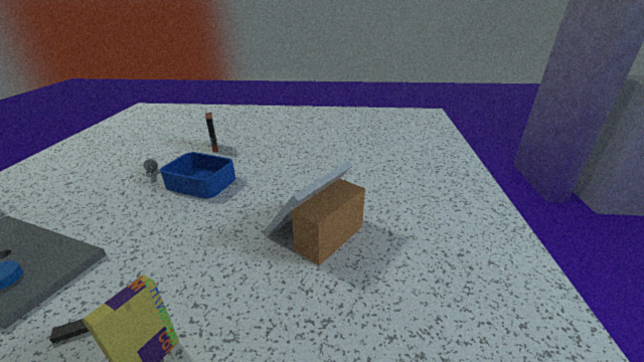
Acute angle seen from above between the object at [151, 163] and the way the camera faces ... 20°
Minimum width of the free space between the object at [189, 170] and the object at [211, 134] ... 2 inches
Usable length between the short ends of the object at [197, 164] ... 3 inches
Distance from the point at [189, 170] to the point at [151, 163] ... 2 inches
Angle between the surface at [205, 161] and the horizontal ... 90°
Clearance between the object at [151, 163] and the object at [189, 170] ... 1 inch
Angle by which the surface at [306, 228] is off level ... 90°
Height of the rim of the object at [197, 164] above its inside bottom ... 1 inch
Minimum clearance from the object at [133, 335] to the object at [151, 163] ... 10 inches
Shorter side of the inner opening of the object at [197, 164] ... 2 inches
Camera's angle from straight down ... 59°
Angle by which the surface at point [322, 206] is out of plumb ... 90°
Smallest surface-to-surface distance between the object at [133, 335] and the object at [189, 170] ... 7 inches
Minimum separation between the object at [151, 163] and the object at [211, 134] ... 3 inches
